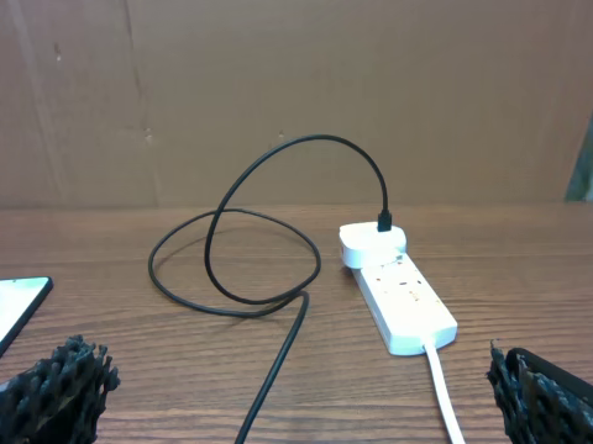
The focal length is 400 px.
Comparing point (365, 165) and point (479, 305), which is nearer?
point (479, 305)

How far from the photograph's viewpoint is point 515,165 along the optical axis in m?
0.617

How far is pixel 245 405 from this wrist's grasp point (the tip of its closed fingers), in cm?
23.3

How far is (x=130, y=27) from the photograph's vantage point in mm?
521

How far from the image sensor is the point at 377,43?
536 millimetres

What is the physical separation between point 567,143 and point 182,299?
60.3 cm

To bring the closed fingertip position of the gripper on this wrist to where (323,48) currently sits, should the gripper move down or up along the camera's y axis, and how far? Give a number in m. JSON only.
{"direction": "up", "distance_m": 0.269}

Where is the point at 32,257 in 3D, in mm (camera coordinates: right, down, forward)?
(-323, 43, 497)

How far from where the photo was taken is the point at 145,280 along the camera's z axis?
44.8 centimetres

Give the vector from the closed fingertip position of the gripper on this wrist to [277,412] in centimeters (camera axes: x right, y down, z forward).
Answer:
(-1.6, 10.6, 19.9)

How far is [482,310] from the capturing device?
39.7cm

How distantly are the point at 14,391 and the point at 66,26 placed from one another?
585 millimetres

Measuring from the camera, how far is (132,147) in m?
0.590

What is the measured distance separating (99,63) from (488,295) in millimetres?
564

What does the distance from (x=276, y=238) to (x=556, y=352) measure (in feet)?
1.096

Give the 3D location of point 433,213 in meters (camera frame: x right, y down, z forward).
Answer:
(0.209, -0.012, 0.607)

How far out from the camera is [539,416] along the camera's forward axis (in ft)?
0.265

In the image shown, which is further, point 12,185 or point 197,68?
point 12,185

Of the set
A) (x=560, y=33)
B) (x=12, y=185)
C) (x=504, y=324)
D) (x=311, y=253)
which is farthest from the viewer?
(x=12, y=185)

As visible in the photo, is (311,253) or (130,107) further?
(130,107)

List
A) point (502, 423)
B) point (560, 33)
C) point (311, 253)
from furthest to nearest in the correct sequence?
point (560, 33), point (311, 253), point (502, 423)

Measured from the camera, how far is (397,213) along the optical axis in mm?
607

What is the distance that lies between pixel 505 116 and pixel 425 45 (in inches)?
6.54

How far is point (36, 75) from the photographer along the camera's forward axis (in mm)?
544

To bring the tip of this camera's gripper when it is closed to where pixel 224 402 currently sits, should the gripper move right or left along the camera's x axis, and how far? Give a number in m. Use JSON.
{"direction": "left", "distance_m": 0.056}

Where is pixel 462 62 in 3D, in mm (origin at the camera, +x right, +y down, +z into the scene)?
(232, -223, 547)

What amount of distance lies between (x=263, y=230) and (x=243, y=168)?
0.110 metres
